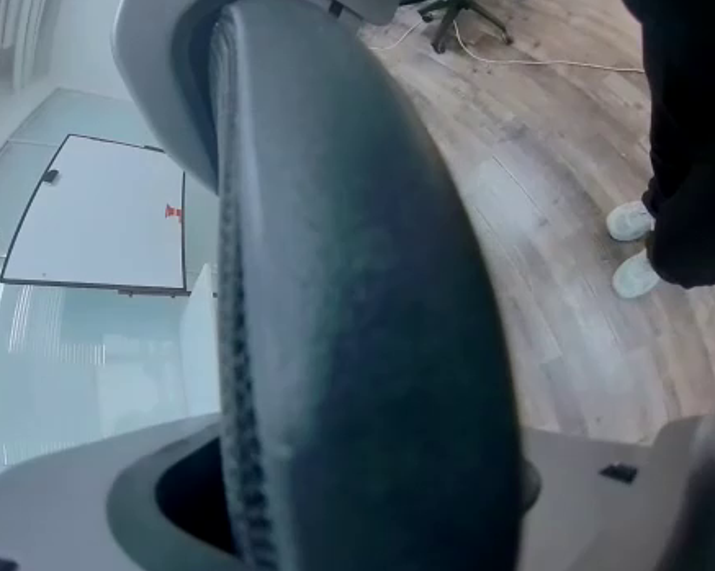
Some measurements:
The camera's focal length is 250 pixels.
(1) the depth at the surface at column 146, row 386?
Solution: Measured from the camera, the surface at column 146, row 386 is 34.9in away.
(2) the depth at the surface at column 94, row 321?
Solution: Measured from the camera, the surface at column 94, row 321 is 32.2in away.
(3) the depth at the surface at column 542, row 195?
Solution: Measured from the camera, the surface at column 542, row 195 is 32.8in away.
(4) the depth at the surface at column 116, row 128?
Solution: Measured from the camera, the surface at column 116, row 128 is 52.8in away.
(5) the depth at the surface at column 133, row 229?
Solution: Measured from the camera, the surface at column 133, row 229 is 37.5in away.
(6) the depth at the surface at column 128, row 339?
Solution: Measured from the camera, the surface at column 128, row 339 is 36.2in away.
